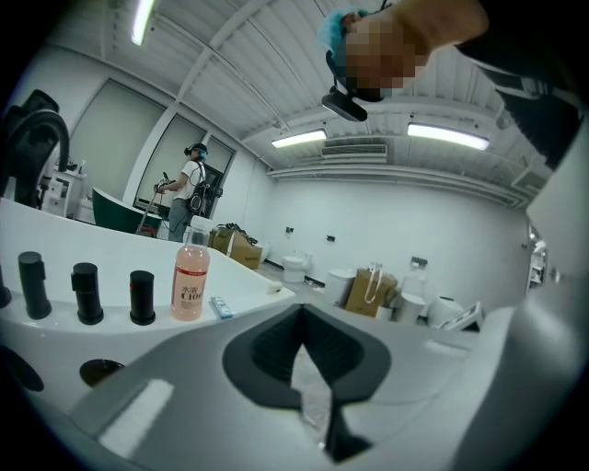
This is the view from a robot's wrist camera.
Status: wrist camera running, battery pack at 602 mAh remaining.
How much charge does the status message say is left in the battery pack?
602 mAh

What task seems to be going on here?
Handling items around a bathtub

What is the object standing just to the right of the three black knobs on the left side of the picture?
It is a clear bottle of pink liquid with writing on its label.

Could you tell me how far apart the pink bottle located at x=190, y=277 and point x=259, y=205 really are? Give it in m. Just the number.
3.69

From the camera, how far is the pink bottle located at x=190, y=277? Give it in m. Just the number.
0.19

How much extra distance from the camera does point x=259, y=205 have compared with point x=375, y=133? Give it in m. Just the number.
1.91

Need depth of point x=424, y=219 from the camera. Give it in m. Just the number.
1.94

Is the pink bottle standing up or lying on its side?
The pink bottle is standing upright.

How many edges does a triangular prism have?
Nine edges

